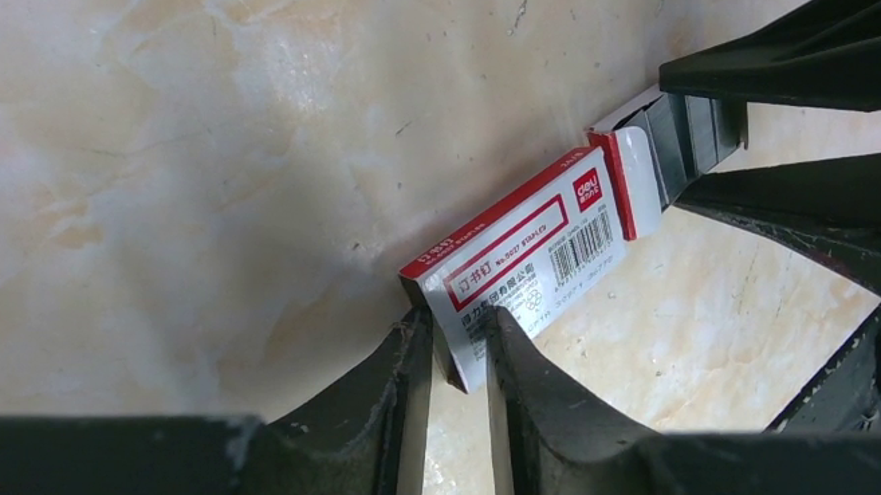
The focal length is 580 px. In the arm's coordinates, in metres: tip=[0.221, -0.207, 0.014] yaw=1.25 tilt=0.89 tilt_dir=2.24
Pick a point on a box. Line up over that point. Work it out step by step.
Box: pixel (523, 259)
Spot straight below the gripper: (456, 320)
Offset right in the image ≈ 0.021 m
Offset up in the image ≈ 0.014 m
Image right, in the arm's axes = (cos(yaw), sin(yaw)) = (cos(1.25), sin(1.25)) = (0.315, 0.949)
Image up, in the arm's axes = (-sin(yaw), cos(yaw)) = (-0.949, 0.315)
Move = offset right · image right + offset up · image up = 0.021 · (0.315, 0.949) + 0.014 · (-0.949, 0.315) = (-0.007, 0.024) m
Target = tip + move = (0.221, -0.207) + (-0.007, 0.024) = (0.214, -0.183) m
Length of the move = √((-0.007)² + 0.024²) = 0.025 m
Already lined up (within 0.02 m)? 0.025 ≥ 0.02, so no
